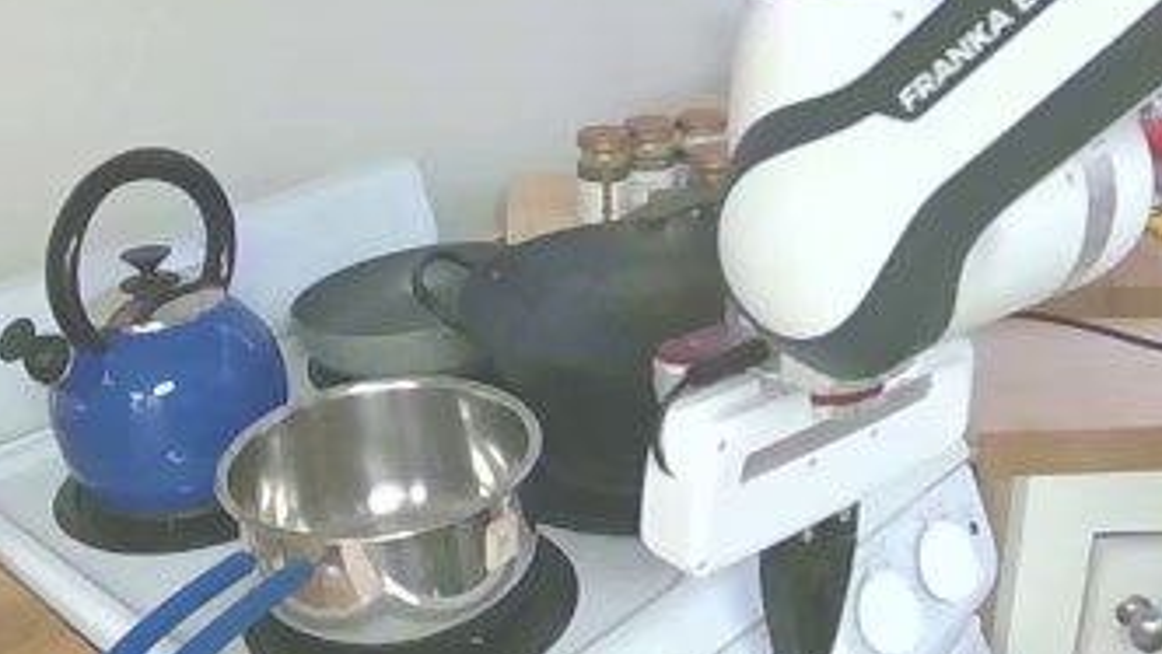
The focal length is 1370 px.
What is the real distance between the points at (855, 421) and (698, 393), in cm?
10.1
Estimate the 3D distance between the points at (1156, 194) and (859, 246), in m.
0.15
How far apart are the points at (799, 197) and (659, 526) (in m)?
0.20
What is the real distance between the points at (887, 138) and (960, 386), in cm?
28.5
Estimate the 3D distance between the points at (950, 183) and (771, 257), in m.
0.07
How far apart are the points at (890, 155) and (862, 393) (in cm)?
20.6
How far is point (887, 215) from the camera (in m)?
0.45
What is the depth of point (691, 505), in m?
0.59
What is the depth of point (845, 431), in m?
0.64
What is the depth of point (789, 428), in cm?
61.9
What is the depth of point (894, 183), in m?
0.44
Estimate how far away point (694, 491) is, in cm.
59.0
